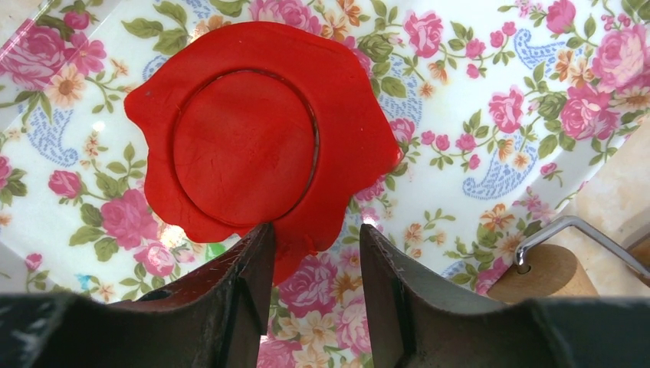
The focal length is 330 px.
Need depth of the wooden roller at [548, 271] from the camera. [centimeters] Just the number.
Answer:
13.4
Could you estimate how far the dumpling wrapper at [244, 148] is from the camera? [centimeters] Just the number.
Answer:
14.2
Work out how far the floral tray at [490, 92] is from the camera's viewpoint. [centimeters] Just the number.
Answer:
15.3
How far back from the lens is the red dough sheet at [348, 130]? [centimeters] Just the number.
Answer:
14.7
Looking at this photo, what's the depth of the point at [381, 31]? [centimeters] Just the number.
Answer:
14.7
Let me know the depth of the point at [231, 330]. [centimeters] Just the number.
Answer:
7.3
